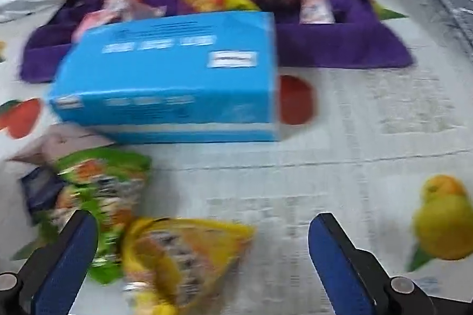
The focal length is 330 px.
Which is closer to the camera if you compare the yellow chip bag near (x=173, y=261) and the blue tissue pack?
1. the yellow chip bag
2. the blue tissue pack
1.
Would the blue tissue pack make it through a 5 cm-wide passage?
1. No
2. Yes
1.
